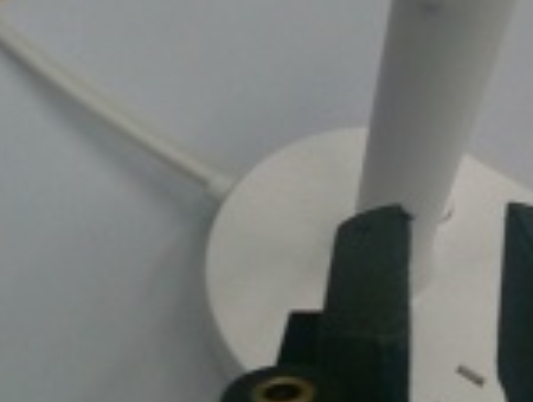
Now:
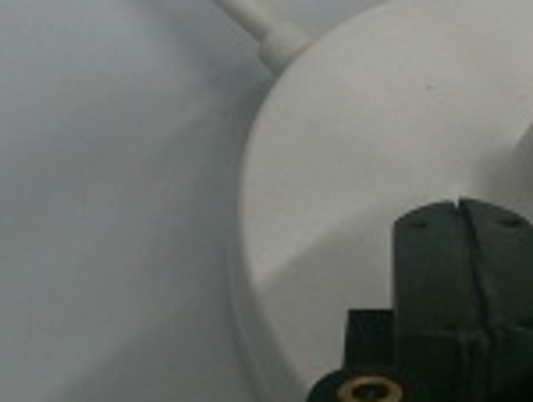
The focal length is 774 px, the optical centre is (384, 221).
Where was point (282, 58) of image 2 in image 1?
[221, 195]
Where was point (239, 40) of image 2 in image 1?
[193, 184]
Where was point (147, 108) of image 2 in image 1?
[142, 241]
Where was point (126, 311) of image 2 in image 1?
[152, 368]
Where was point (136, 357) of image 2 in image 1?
[164, 394]
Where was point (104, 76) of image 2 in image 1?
[111, 226]
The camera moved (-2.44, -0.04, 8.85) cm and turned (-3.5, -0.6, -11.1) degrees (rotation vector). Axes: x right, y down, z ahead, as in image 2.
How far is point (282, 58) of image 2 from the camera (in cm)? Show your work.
In image 1: (221, 195)
Lens distortion: small
Without the rotation = (221, 195) rotated by (3.5, 0.6, 11.1) degrees = (241, 118)
Parallax in y = 118 - 58 = 60 px
Pixels from centre = 118 - 221 = -103 px
Depth = (focal length × move down - pixels from centre × move ahead) / parallax = (774 × (-0.04) - (-103) × 8.85) / 60 = (-30.96 - (-911.55)) / 60 = 880.59 / 60 = 14.7 cm
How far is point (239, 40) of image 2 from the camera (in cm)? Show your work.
In image 1: (193, 184)
Lens distortion: small
Without the rotation = (193, 184) rotated by (3.5, 0.6, 11.1) degrees = (216, 101)
Parallax in y = 101 - 40 = 61 px
Pixels from centre = 101 - 221 = -120 px
Depth = (focal length × move down - pixels from centre × move ahead) / parallax = (774 × (-0.04) - (-120) × 8.85) / 61 = (-30.96 - (-1062)) / 61 = 1031.04 / 61 = 16.9 cm
